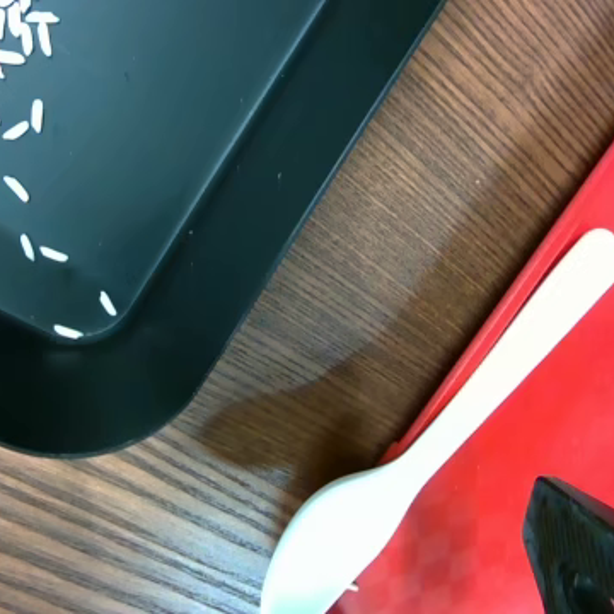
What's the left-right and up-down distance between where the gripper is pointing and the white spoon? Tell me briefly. 0.9in to the right and 1.7in down, roughly.
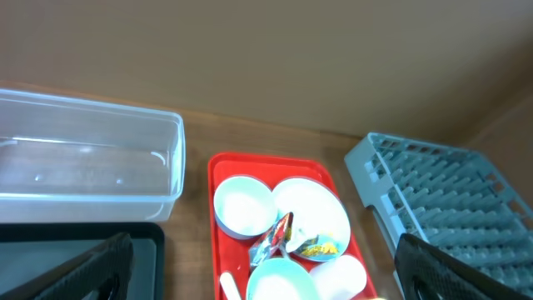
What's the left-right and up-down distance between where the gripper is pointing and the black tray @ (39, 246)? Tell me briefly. 12.5in to the left and 8.3in down, roughly.
